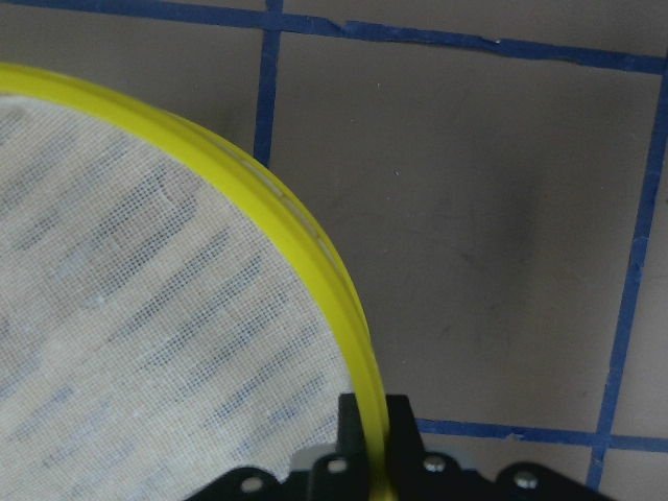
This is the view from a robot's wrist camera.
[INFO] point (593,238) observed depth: 298 mm
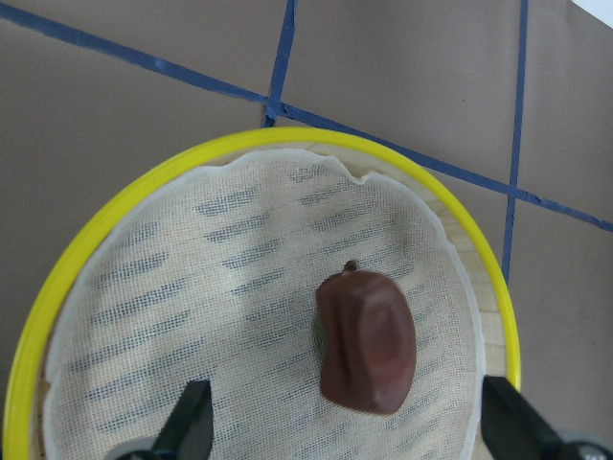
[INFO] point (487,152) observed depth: 403 mm
